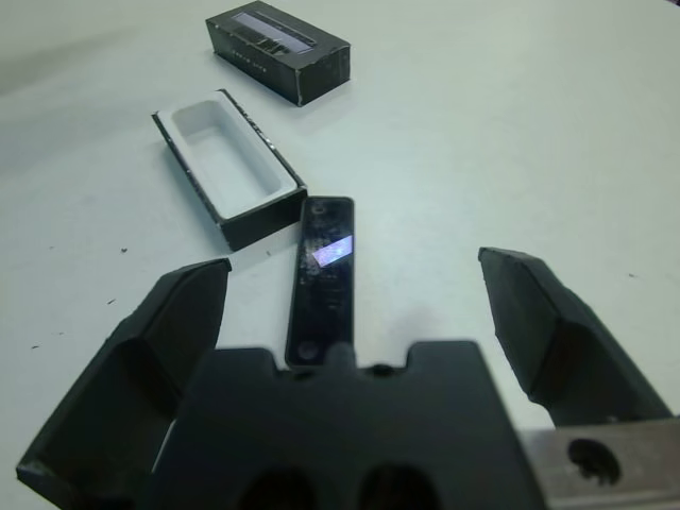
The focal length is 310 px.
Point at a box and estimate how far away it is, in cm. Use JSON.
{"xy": [293, 57], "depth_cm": 21.6}
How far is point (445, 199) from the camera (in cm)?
18.7
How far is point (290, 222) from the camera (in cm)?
17.4
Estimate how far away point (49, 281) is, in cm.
15.5
